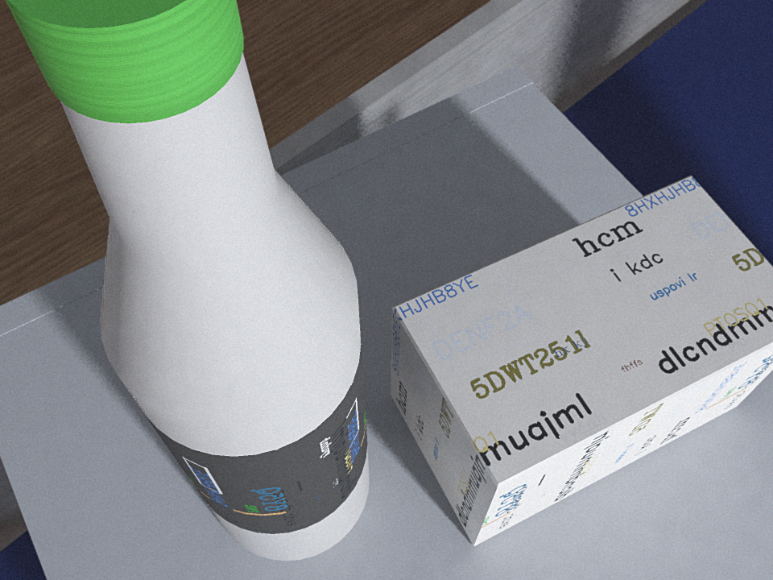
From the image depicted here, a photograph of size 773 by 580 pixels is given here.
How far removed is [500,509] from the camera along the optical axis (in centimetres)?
25.7

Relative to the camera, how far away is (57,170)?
6.572ft

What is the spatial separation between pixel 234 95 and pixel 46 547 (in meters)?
0.234

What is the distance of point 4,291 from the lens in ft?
5.976

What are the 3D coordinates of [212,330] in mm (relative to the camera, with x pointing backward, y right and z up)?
(-154, -34, -8)

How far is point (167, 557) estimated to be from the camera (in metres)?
0.289

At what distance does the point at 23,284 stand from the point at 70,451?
1682 millimetres

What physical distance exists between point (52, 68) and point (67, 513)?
234mm

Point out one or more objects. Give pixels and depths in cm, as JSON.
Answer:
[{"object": "box", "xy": [581, 354], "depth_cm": 25.0}]

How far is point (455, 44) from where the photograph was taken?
2.335ft

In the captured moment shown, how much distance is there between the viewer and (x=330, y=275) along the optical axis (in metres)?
0.172

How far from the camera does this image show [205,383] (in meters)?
0.163

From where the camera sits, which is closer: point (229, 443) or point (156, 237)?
point (156, 237)

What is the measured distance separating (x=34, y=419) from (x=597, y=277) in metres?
0.225

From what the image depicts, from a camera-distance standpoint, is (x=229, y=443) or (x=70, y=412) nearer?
(x=229, y=443)

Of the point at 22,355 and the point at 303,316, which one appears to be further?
the point at 22,355

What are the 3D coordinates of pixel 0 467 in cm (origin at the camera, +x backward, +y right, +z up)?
(-63.7, -31.1, -14.3)

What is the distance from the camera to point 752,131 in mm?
915
